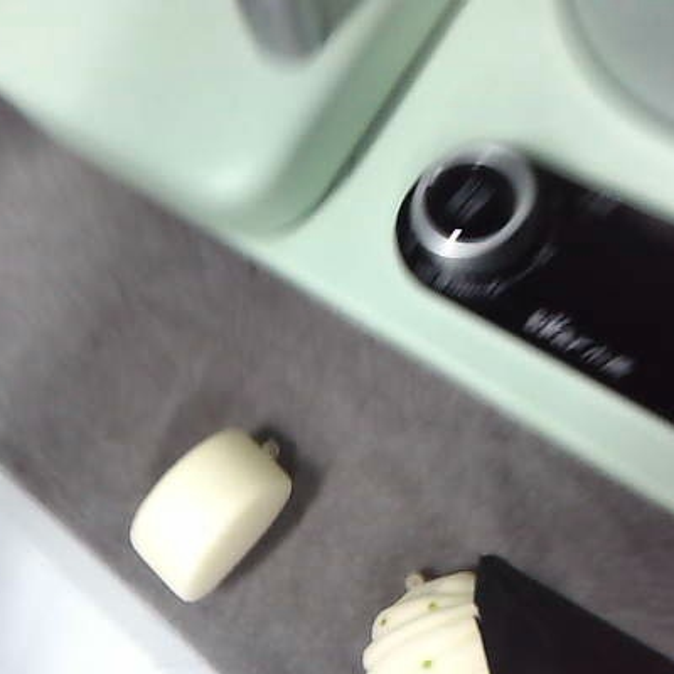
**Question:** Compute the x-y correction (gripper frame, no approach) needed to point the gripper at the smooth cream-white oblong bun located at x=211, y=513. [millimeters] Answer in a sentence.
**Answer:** It's 7 mm left and 65 mm down.

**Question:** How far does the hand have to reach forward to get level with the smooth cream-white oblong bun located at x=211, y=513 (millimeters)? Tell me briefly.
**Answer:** Close to 137 mm.

